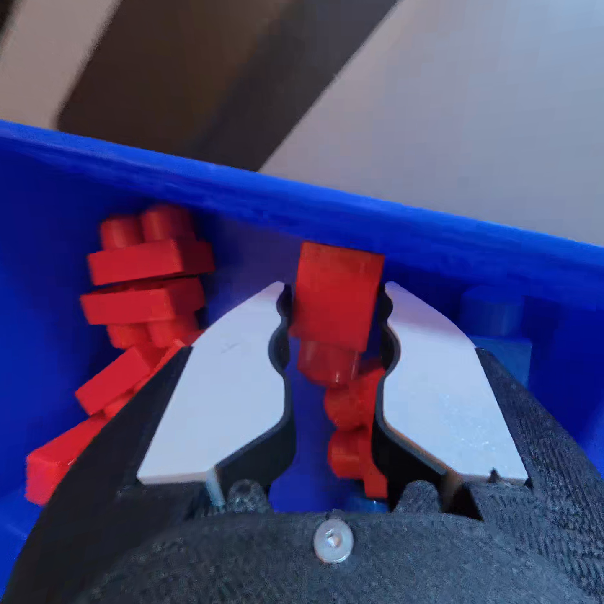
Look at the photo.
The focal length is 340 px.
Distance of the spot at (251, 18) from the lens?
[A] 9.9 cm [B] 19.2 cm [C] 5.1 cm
B
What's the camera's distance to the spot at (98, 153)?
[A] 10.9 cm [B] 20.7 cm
A
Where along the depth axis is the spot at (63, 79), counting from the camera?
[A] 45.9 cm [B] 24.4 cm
B
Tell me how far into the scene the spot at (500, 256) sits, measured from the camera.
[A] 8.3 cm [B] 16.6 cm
A
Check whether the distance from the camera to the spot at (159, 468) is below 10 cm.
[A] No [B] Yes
B
